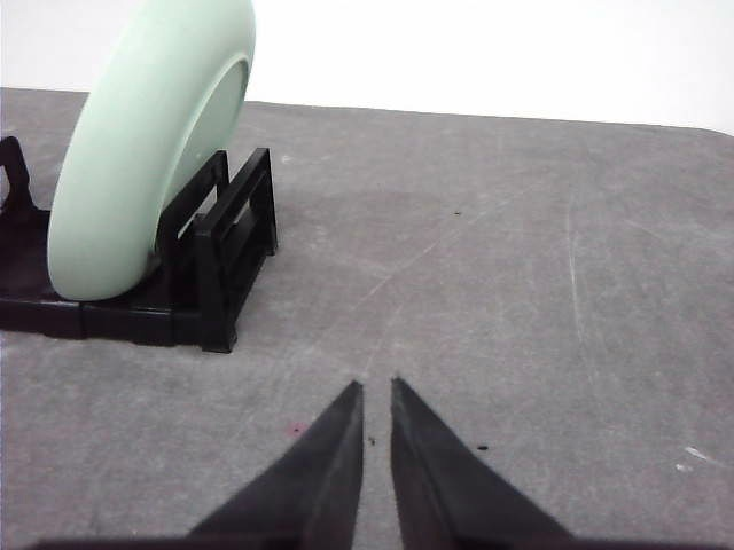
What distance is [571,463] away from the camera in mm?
243

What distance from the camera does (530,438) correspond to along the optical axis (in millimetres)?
254

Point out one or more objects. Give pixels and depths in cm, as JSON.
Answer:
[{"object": "pale green plate", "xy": [138, 160], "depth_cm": 21.2}]

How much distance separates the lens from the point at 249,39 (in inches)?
10.87

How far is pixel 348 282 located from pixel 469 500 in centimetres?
28.5

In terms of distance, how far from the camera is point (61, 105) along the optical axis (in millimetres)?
631

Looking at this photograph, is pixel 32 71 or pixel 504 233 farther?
pixel 32 71

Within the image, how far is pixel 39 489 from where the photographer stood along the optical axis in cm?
21.9

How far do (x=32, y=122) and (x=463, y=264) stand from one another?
0.521 metres

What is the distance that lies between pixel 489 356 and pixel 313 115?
45.4 cm

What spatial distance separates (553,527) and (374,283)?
0.950ft

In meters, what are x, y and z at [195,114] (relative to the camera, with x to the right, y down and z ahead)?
(-0.081, -0.071, 0.233)

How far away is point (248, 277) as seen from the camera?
33.8 centimetres

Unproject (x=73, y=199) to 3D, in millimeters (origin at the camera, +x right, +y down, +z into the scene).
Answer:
(-120, -29, 206)

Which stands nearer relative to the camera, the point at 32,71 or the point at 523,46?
the point at 523,46

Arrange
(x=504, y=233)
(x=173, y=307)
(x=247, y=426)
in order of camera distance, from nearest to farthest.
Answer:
(x=247, y=426) → (x=173, y=307) → (x=504, y=233)

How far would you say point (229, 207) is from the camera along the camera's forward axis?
28.0 centimetres

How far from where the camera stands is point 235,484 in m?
0.226
